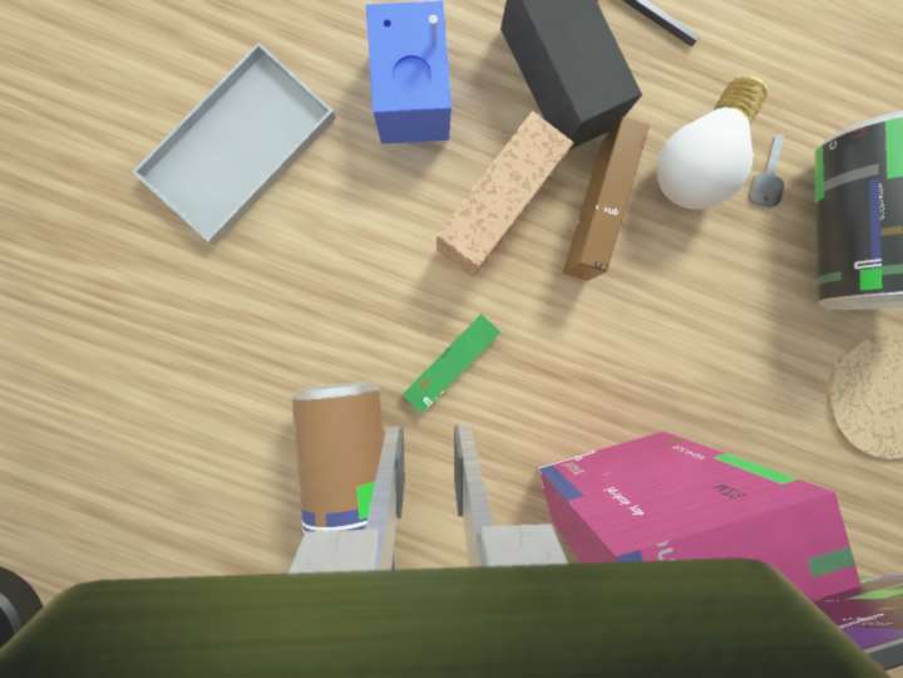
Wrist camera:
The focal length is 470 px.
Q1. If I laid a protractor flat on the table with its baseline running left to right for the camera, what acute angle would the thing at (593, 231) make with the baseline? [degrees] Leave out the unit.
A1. 73

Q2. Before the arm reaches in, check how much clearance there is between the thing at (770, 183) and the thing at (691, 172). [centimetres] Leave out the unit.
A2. 2.7

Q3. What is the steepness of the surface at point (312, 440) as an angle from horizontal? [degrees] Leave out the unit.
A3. 24

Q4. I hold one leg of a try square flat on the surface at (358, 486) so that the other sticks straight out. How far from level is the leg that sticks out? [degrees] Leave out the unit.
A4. 61

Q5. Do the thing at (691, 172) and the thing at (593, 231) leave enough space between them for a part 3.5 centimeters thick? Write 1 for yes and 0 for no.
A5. 0

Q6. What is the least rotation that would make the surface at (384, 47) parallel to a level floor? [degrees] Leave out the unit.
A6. 0

